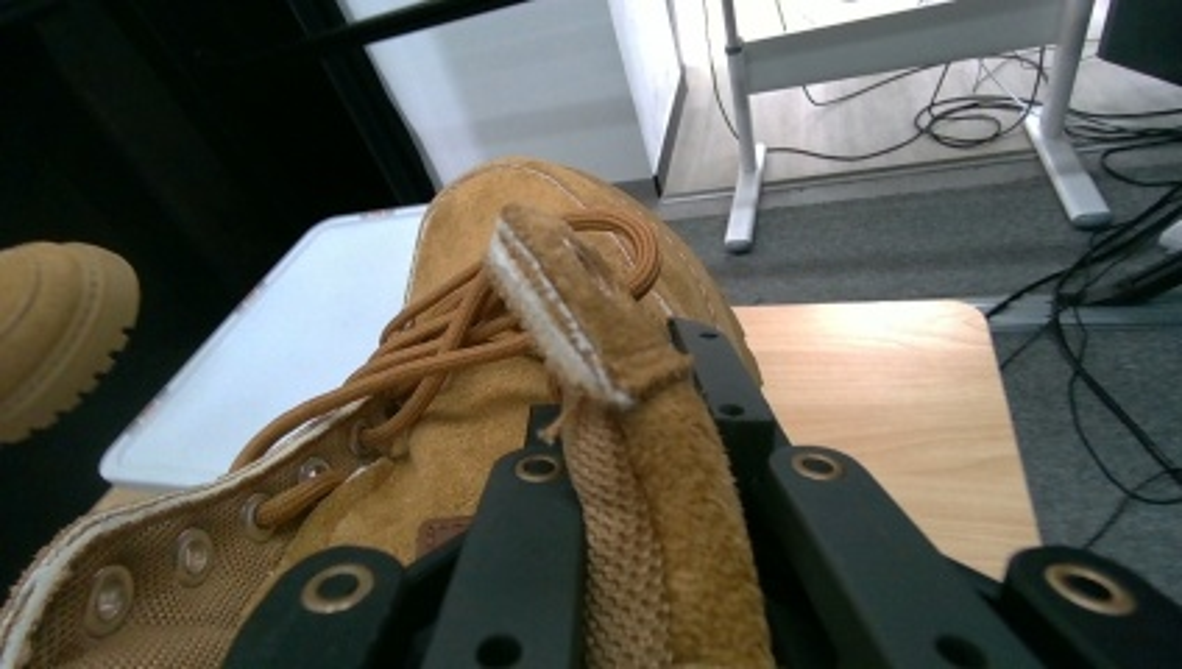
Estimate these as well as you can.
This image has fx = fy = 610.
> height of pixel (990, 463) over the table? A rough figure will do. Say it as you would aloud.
zero centimetres
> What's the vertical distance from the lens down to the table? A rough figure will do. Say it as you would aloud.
thirty-eight centimetres
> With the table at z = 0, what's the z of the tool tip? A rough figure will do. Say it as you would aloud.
thirty centimetres
